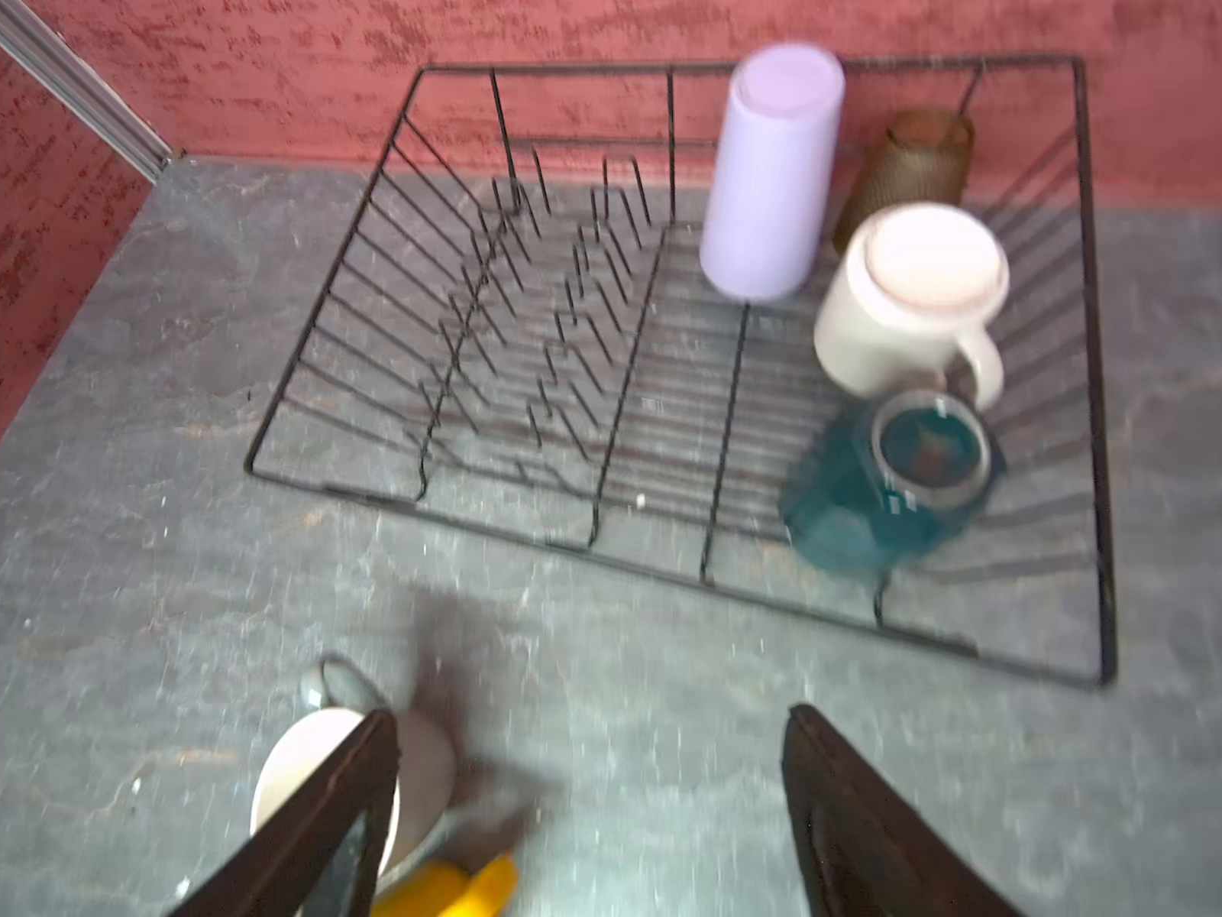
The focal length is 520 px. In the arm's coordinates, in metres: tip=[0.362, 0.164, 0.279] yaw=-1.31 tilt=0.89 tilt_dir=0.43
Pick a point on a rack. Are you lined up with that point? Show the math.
Rack: pixel (532, 358)
Going straight down, the gripper lands at: (665, 697)
Gap right in the picture ≈ -0.093 m
Gap up in the picture ≈ 0.246 m
Picture right, in the arm's axes = (cos(yaw), sin(yaw)) = (cos(-1.31), sin(-1.31)) = (0.258, -0.966)
Picture up, in the arm's axes = (-sin(yaw), cos(yaw)) = (0.966, 0.258)
Move = gap right * picture right + gap up * picture up = -0.093 * (0.258, -0.966) + 0.246 * (0.966, 0.258) = (0.214, 0.153) m
Target = tip + move = (0.362, 0.164) + (0.214, 0.153) = (0.576, 0.317) m
Length of the move = sqrt(0.214^2 + 0.153^2) = 0.263 m
Lined up (within 0.02 m)? 0.263 >= 0.02, so no
